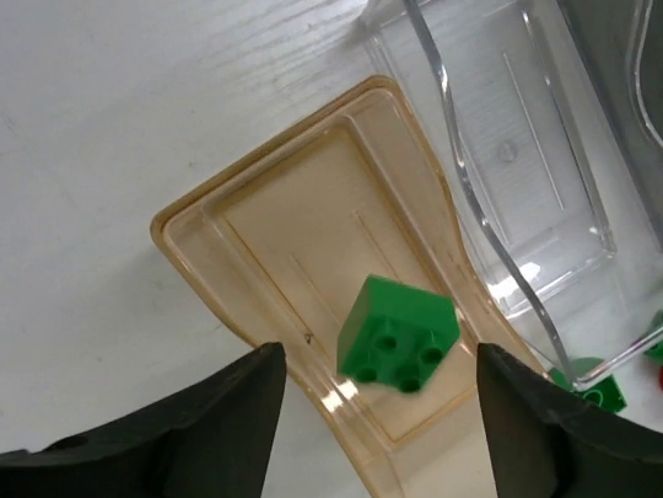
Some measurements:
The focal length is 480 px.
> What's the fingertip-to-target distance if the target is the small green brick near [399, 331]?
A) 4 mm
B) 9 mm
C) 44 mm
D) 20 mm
D) 20 mm
